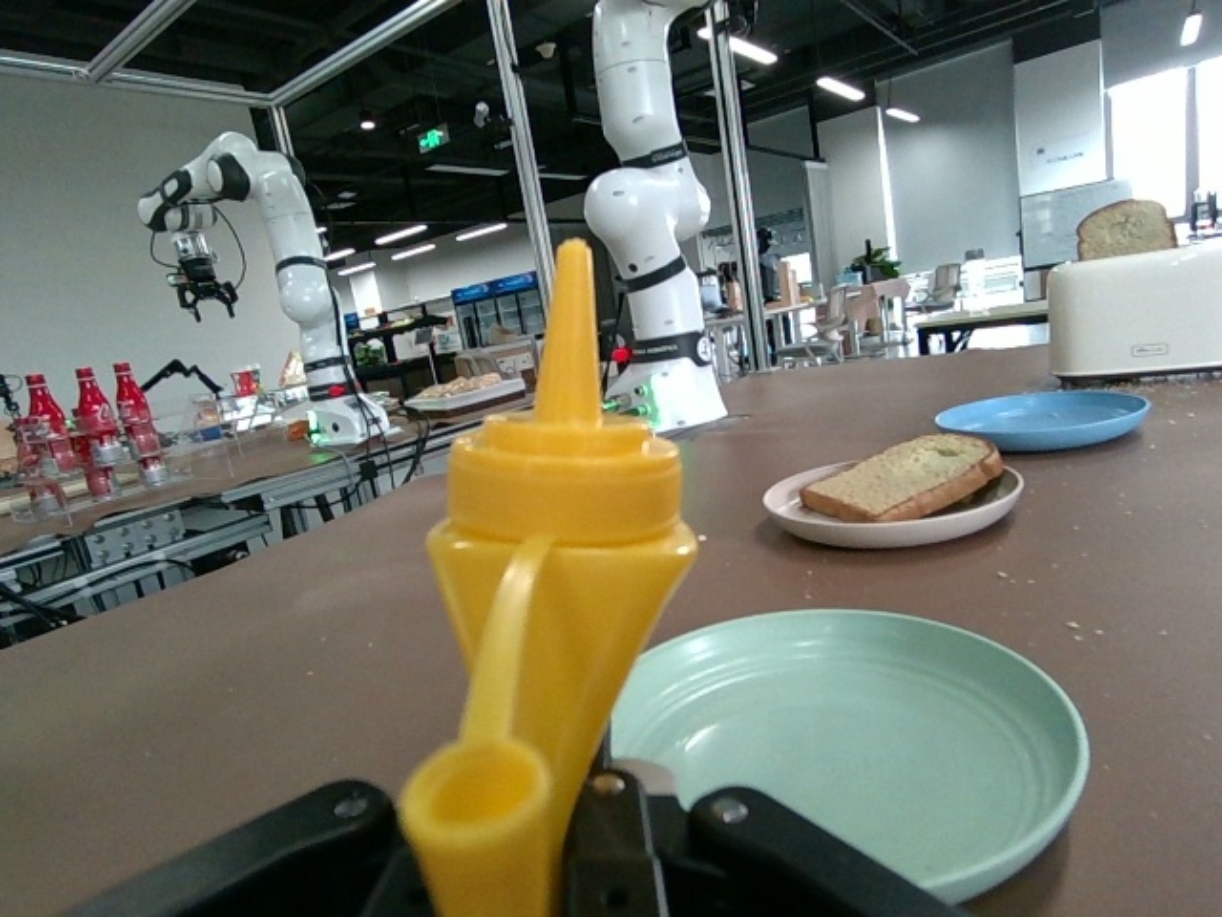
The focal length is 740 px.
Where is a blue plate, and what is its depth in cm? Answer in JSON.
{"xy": [1041, 415], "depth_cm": 83.6}
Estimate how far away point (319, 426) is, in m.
1.75
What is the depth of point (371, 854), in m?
0.11
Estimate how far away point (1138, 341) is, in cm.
92.7
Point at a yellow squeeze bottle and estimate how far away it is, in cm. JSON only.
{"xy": [562, 553], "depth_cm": 11.4}
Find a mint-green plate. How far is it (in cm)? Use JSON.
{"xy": [913, 736], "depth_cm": 30.9}
